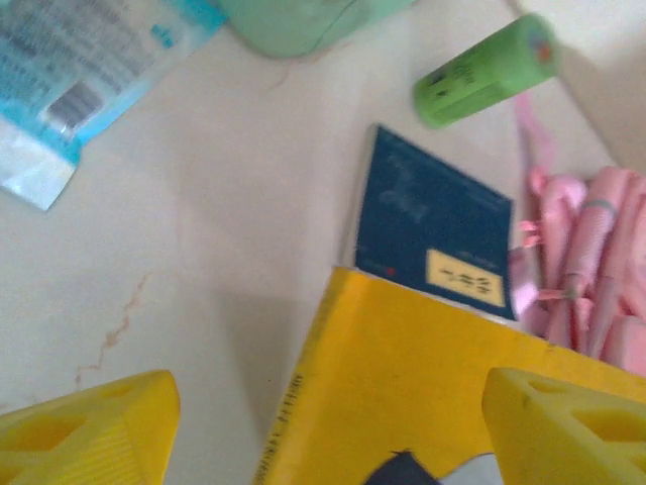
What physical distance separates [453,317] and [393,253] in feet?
0.61

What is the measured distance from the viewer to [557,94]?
49.7cm

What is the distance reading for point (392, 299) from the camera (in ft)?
0.41

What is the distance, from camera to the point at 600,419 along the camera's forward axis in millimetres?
72

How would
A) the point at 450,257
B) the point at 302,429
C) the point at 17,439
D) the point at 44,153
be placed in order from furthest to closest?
1. the point at 450,257
2. the point at 44,153
3. the point at 302,429
4. the point at 17,439

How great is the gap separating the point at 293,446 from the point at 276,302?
16.2 centimetres

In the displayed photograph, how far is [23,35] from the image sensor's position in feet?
0.69

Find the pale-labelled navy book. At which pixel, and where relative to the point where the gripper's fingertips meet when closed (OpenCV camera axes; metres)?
[434,228], offset (0.095, -0.045, 0.253)

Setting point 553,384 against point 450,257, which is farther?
point 450,257

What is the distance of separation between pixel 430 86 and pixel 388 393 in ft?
0.98

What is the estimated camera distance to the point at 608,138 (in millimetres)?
566

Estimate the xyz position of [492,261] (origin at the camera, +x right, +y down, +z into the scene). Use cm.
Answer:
(16.1, 2.0, 37.9)

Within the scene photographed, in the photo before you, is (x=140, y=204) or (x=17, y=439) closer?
(x=17, y=439)

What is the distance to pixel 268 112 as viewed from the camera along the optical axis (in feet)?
0.95

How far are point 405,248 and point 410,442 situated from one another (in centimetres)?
21.3

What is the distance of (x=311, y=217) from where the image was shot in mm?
299

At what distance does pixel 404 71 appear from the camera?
0.36 m

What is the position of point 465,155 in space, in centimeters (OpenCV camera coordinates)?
(14.2, -8.5, 39.5)
